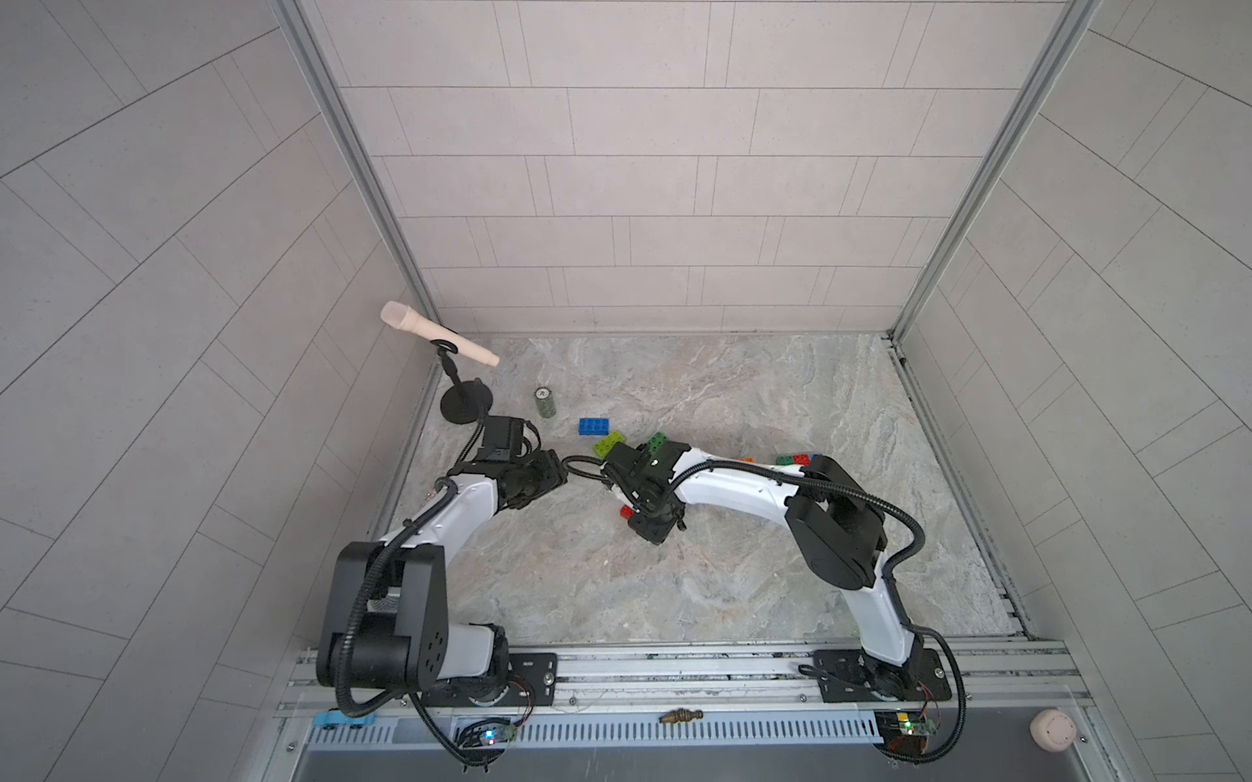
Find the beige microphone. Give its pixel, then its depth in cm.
(397, 313), 84.4 cm
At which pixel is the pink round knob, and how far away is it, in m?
(1053, 730), 0.674 m
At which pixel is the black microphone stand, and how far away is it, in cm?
(466, 403), 105.9 cm
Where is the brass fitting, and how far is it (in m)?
(683, 715), 0.697 m
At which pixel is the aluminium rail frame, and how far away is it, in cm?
(743, 696), 72.8 cm
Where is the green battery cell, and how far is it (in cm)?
(544, 397), 101.2 cm
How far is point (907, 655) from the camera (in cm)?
61.7
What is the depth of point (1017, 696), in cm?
72.8
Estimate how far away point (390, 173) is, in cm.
91.8
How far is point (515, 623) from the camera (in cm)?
79.1
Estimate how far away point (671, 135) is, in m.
0.88
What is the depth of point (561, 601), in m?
0.81
